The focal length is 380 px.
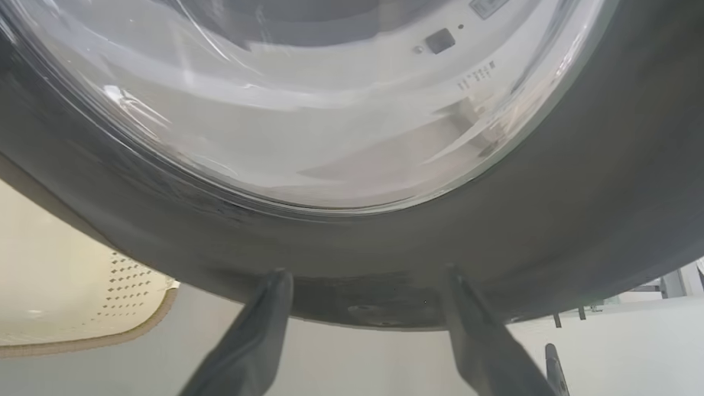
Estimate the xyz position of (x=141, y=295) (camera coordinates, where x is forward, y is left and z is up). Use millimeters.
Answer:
(428, 237, -111)

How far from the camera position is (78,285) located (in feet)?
1.503

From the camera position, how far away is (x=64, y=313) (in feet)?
1.429

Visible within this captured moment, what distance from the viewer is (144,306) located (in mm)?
413

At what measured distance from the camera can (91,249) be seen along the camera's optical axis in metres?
0.483

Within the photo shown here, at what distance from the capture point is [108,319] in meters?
0.425

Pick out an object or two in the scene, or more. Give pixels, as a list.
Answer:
- door (316, 97)

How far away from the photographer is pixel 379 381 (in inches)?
29.57

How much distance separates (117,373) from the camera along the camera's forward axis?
451mm

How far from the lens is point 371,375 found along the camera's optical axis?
743 millimetres
